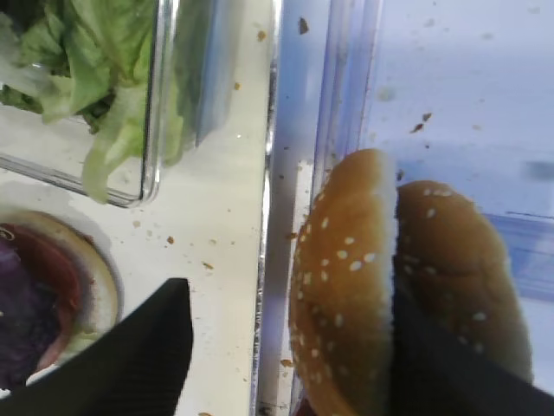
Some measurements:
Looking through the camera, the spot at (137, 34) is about one hundred forty-nine millimetres away.
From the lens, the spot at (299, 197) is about one hundred ninety-two millimetres away.
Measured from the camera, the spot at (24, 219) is two hundred twenty-three millimetres away.
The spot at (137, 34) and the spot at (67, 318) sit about one hundred forty-four millimetres from each other.
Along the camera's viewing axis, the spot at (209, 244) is two hundred ten millimetres out.
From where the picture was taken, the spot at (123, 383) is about seventy-four millimetres away.
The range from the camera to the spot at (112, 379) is seventy-two millimetres.
